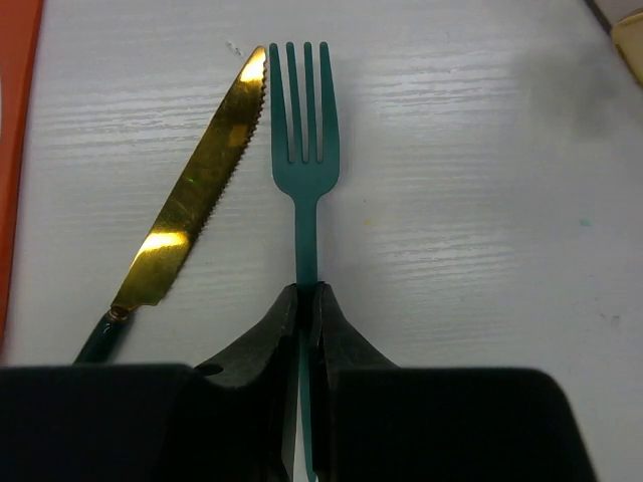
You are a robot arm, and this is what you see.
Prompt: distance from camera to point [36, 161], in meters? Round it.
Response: 0.14 meters

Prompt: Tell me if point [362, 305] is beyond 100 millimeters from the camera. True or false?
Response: true

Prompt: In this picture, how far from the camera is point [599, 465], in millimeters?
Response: 181 millimeters

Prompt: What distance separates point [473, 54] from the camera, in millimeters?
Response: 134 millimeters

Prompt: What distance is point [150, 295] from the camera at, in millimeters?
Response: 156 millimeters

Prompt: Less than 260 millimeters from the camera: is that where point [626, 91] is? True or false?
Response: true

